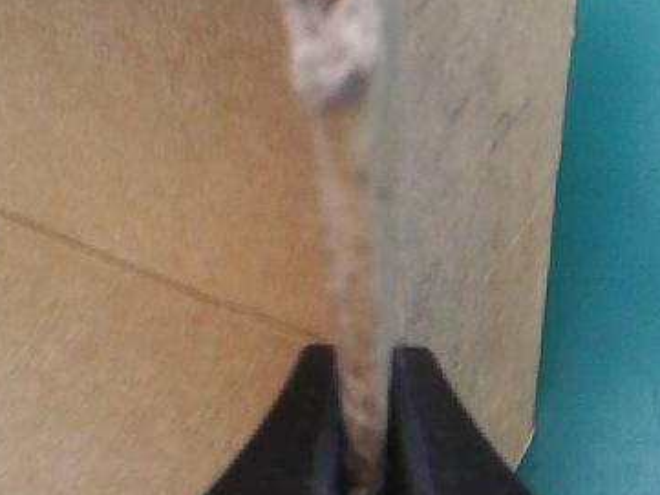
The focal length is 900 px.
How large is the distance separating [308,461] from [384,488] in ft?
0.070

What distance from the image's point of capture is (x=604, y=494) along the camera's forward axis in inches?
9.57

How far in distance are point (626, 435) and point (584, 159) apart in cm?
7.3

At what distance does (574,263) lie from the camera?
0.244m

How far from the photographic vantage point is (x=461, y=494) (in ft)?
0.278

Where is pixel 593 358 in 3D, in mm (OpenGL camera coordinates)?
(70, -30, -243)

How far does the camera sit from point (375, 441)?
0.107 metres

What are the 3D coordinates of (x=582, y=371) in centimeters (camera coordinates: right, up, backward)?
(6.8, -3.3, -24.5)

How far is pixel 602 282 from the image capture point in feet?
0.791

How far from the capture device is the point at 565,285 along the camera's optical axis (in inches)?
9.67

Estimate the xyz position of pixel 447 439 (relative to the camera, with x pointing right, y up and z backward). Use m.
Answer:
(0.012, -0.020, -0.095)

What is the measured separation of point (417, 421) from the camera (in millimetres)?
98

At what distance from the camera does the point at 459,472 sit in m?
0.088

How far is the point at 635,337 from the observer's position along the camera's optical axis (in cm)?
23.8
